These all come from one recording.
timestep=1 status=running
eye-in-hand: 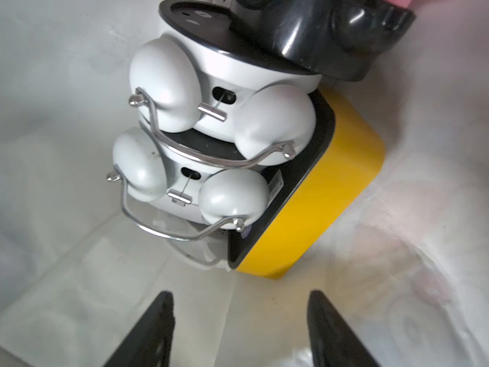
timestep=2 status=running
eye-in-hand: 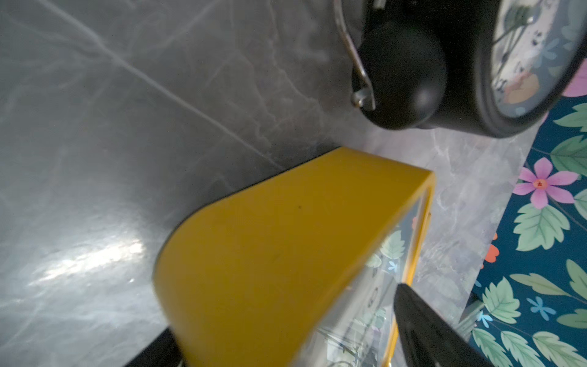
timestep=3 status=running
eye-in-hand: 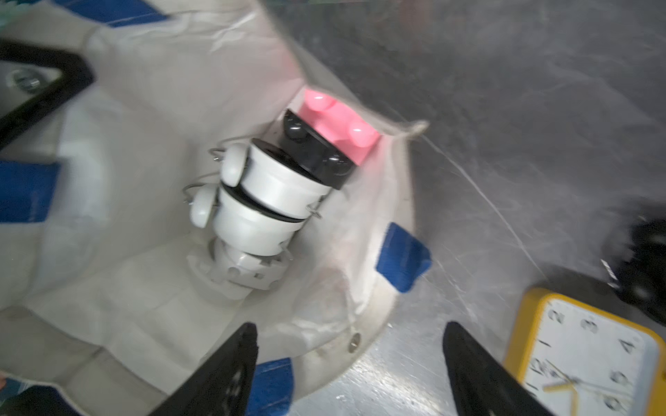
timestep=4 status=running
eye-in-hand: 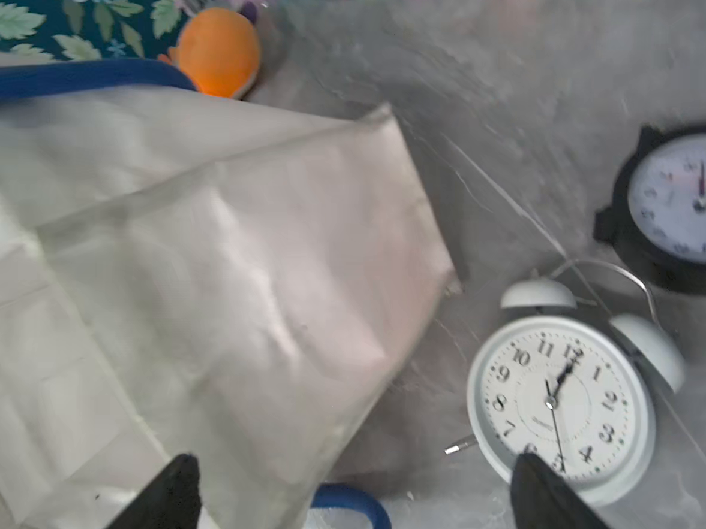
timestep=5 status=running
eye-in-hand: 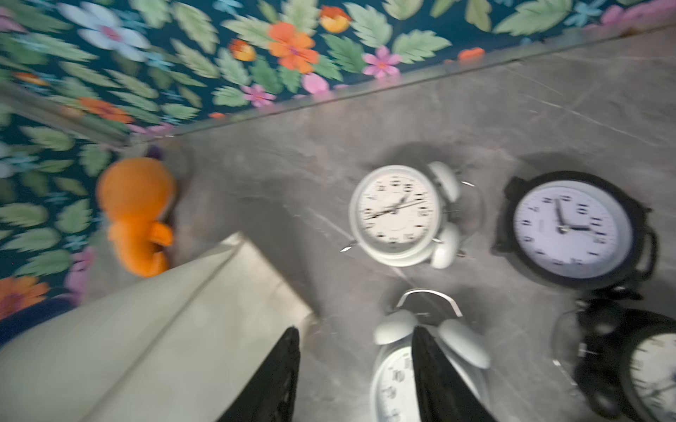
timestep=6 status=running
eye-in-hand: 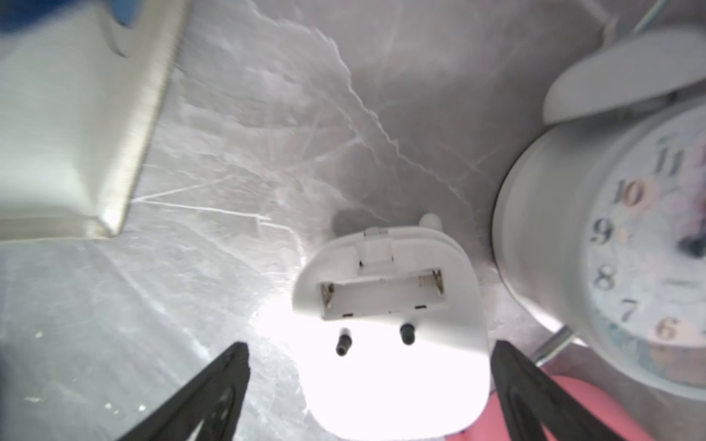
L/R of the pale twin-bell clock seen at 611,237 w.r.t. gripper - Right
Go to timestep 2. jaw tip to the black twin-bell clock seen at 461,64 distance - 4.0 inches
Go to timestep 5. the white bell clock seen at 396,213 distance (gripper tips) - 7.4 inches
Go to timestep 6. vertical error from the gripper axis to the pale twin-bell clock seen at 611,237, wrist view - Up by 1.6 inches
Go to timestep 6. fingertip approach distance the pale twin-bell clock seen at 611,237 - 0.7 inches
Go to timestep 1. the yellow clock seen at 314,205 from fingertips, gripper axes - Right by 1.8 inches, then up by 0.0 inches, then forward by 2.2 inches
